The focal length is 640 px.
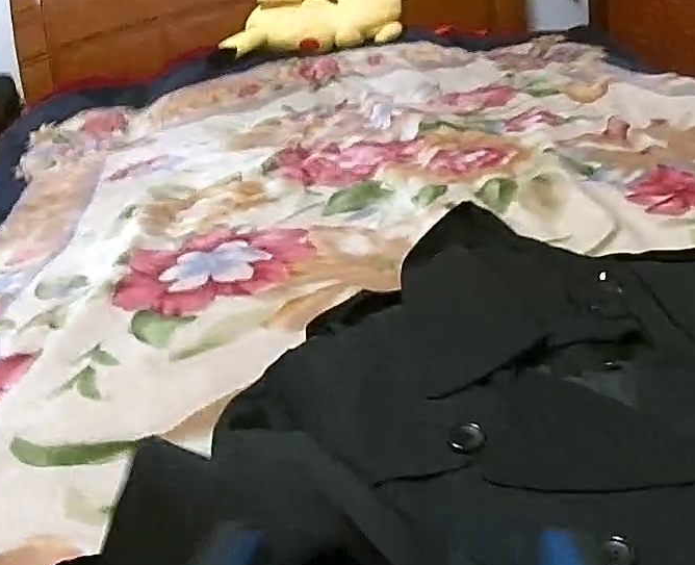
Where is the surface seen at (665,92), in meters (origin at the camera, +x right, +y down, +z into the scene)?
(0.491, -0.320, 0.906)

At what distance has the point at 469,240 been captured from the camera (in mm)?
523

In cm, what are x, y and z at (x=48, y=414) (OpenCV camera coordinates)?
(-22.4, 9.0, 43.6)

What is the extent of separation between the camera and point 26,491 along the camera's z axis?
0.364m

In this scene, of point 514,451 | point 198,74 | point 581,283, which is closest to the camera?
point 514,451

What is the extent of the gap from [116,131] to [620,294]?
44.23 inches

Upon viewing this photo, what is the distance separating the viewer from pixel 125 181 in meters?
0.962

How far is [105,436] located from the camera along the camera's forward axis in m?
0.405

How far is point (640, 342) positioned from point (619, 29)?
1.323m

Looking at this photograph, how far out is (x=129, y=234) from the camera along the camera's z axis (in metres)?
0.714

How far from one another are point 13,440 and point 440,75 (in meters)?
1.116

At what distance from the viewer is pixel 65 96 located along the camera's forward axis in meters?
1.436

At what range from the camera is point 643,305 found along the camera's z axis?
44.3 centimetres

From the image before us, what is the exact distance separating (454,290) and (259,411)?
16.8 centimetres

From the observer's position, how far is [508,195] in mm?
684

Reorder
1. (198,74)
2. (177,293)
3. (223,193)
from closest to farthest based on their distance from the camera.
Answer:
1. (177,293)
2. (223,193)
3. (198,74)

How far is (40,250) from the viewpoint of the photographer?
0.780 m

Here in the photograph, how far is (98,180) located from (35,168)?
26.0cm

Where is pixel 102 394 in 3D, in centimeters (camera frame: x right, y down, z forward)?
(-18.2, 7.7, 44.8)

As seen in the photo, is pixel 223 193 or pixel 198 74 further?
pixel 198 74

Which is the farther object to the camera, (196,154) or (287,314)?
(196,154)

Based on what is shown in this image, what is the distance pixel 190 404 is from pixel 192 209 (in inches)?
15.77

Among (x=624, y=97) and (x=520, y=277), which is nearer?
(x=520, y=277)
